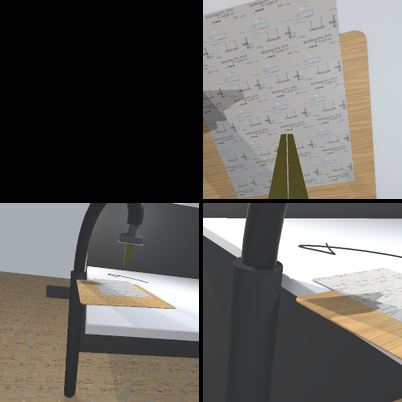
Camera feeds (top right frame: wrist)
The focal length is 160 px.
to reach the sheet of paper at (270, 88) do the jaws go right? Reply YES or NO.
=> NO
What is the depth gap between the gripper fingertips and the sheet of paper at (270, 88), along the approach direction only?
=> about 9.6 cm
